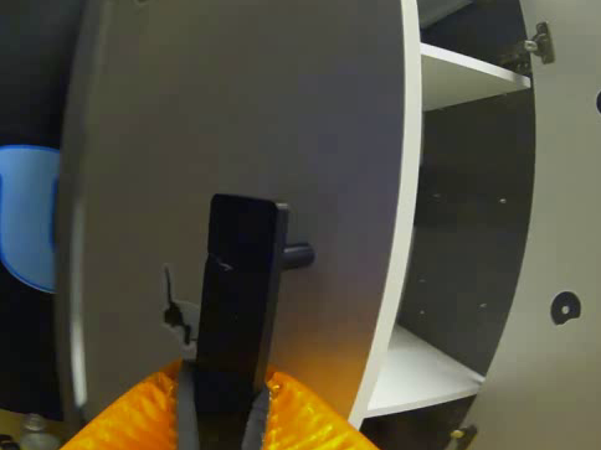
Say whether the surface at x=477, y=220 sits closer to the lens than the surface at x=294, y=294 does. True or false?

false

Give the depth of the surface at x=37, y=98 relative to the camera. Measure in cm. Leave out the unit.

55.8

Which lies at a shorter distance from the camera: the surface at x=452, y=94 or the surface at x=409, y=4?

surface at x=409, y=4

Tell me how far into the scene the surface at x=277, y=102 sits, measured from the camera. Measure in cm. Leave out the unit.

14.2

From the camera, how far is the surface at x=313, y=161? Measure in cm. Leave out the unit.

13.5

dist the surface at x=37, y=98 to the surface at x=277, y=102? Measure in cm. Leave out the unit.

64.7

